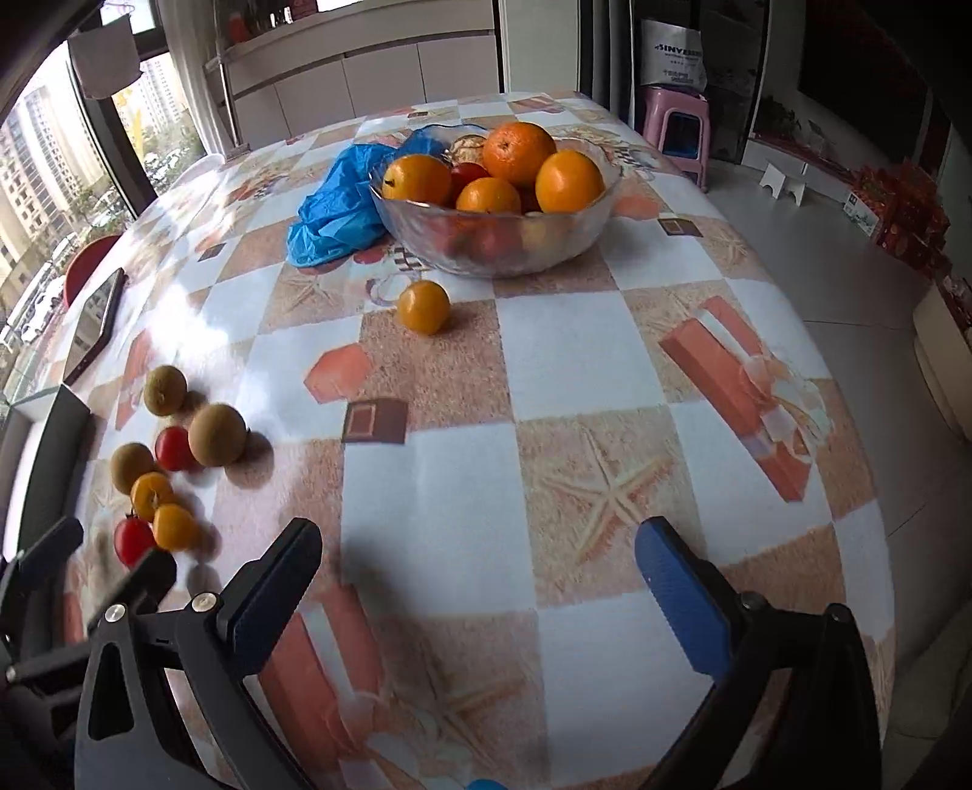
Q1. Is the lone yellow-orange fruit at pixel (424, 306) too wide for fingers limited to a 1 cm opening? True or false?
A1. True

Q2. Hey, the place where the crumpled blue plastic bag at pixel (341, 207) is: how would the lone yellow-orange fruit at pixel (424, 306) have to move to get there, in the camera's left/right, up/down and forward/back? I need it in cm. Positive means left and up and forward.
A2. (5.7, 7.6, 3.4)

